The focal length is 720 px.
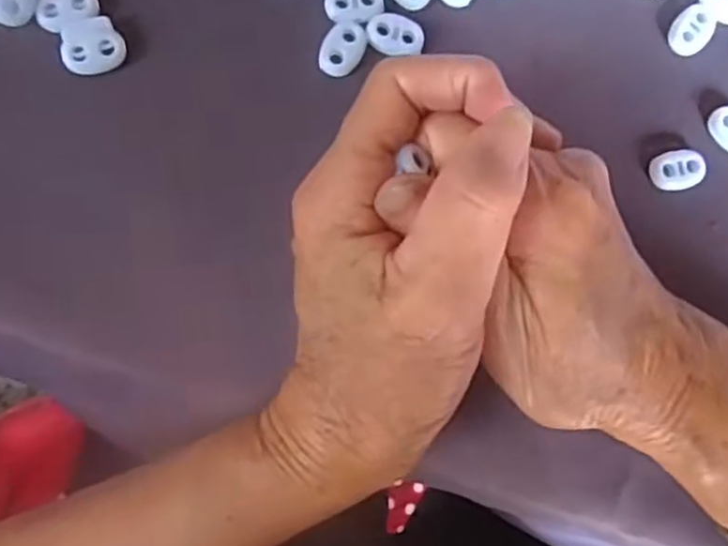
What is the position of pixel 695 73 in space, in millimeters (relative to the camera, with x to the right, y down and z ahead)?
(137, -82, 293)

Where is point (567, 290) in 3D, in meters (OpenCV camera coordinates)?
(0.055, 0.005, 0.194)

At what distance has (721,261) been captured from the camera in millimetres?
291

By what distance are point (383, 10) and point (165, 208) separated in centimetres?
11.3

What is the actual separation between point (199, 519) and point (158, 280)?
9.7 cm

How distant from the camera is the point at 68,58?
26.0 centimetres

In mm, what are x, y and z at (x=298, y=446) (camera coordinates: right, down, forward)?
(-18, 48, 204)

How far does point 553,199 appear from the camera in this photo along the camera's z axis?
19.3cm

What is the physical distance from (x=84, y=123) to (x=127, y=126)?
0.049 ft

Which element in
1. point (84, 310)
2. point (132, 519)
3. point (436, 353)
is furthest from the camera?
point (84, 310)

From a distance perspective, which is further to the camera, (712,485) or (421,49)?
(421,49)

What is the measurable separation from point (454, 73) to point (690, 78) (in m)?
0.148

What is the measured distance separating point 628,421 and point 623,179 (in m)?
0.110

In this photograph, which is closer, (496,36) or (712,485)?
(712,485)

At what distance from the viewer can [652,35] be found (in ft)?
0.962

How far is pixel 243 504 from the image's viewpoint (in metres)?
0.208

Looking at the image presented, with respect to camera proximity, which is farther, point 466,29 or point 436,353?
point 466,29

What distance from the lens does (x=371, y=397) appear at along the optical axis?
0.192m

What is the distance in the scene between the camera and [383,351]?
0.185m

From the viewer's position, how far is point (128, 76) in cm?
26.6

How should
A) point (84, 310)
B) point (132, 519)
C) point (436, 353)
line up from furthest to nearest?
point (84, 310), point (132, 519), point (436, 353)

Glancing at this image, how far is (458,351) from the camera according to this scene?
190mm
